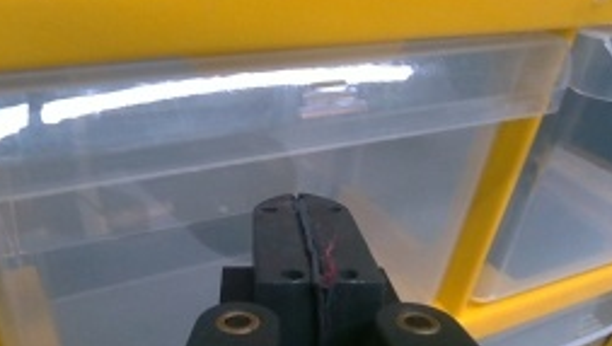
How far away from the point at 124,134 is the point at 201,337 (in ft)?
0.104

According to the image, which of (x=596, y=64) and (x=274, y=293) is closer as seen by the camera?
(x=274, y=293)

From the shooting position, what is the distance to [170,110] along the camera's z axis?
0.255 ft

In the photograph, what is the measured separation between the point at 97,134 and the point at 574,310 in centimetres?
18.3

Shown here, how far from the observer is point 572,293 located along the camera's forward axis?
185 millimetres

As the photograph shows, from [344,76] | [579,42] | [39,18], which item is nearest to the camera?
[39,18]

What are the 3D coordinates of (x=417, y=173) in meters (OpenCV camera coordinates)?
(0.027, 0.000, 0.134)

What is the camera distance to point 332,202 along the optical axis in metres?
0.115

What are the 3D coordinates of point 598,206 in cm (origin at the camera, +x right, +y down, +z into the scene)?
(8.9, 1.1, 17.1)

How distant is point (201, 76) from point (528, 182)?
3.99 inches

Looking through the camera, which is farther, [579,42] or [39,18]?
[579,42]

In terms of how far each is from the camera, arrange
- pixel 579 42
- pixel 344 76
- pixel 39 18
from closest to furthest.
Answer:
pixel 39 18, pixel 344 76, pixel 579 42

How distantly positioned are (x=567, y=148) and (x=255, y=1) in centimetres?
10.6

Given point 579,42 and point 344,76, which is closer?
point 344,76

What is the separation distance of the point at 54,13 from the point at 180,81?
19 mm

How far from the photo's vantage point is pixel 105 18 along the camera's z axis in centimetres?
6.8

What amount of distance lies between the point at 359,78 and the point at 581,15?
0.172 feet

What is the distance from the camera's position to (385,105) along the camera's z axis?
99 millimetres

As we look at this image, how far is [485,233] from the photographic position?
0.145 m

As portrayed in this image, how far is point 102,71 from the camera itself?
7.2cm

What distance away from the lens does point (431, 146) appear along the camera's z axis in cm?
13.1

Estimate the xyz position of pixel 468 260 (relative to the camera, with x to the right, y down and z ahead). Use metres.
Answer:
(0.045, 0.025, 0.151)

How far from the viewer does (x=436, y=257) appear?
0.499 feet
